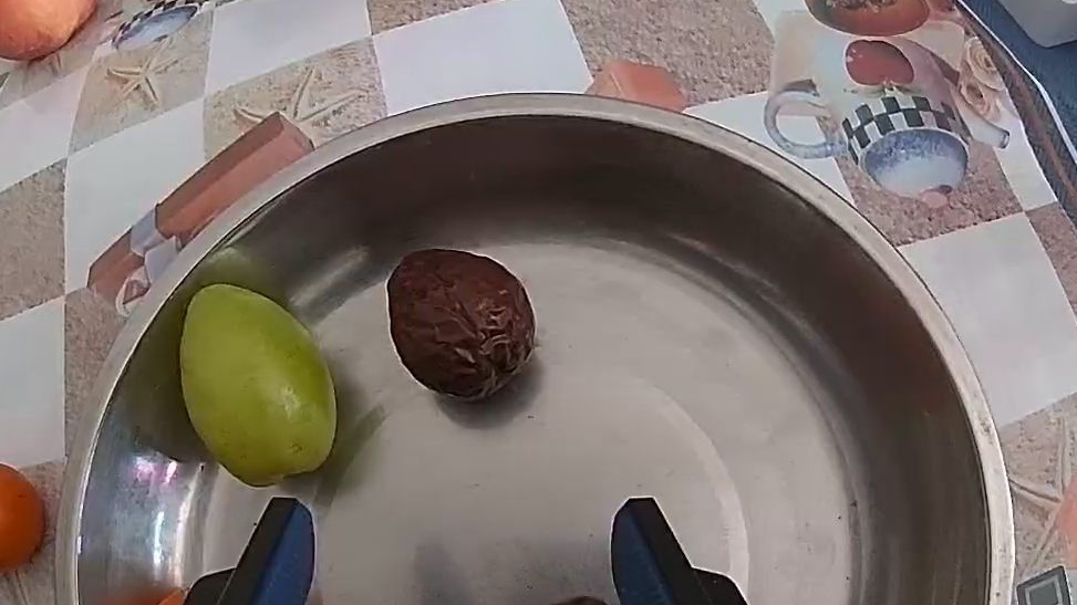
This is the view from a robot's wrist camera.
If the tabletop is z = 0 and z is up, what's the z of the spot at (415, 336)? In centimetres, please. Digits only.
2

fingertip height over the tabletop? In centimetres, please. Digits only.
3

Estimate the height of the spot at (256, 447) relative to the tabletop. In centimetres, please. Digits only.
2

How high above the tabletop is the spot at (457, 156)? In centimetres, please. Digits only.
2

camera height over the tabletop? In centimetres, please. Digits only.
17

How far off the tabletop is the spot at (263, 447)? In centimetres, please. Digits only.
2

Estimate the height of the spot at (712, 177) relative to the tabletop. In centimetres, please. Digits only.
2

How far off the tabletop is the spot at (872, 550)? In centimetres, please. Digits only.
0

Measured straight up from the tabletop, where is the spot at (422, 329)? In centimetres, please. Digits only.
2

